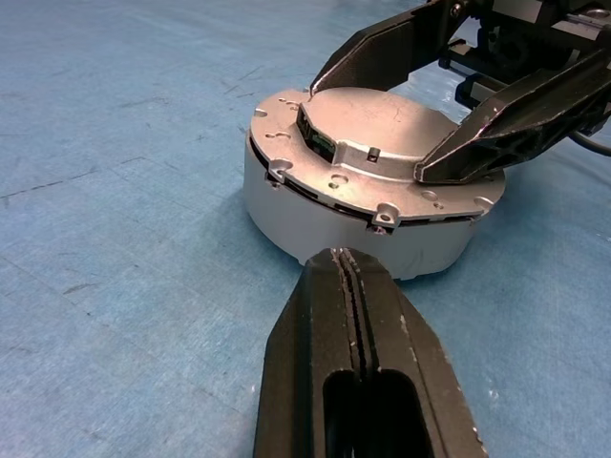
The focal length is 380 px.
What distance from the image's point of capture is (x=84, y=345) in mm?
99

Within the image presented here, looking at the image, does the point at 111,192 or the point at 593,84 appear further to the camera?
the point at 111,192

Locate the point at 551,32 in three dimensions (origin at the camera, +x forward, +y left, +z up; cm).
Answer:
(13.4, -8.9, 7.2)

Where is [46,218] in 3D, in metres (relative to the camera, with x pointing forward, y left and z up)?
(0.132, 0.092, 0.005)

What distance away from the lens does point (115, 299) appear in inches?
4.41

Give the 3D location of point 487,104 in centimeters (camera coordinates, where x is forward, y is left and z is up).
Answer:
(11.5, -5.6, 3.9)

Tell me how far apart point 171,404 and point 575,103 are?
0.142m

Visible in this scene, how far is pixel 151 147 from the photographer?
0.180m

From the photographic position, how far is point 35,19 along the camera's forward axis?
29.5cm

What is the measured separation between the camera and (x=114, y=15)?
341mm

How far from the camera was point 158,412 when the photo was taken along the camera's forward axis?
90 millimetres

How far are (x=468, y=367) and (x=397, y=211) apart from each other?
2.10 inches

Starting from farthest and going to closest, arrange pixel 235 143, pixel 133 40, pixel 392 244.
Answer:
pixel 133 40 > pixel 235 143 > pixel 392 244

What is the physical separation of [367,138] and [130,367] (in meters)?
0.096

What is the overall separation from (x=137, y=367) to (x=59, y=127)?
14.1 centimetres

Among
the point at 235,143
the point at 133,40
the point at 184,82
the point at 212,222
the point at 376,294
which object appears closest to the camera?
the point at 376,294

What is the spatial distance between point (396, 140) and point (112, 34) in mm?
284

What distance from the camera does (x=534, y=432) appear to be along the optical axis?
102 millimetres

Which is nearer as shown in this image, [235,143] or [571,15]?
[571,15]

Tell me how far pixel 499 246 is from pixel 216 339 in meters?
0.128

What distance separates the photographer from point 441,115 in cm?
14.5

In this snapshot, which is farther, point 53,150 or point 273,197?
point 53,150

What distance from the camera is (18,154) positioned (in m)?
0.158
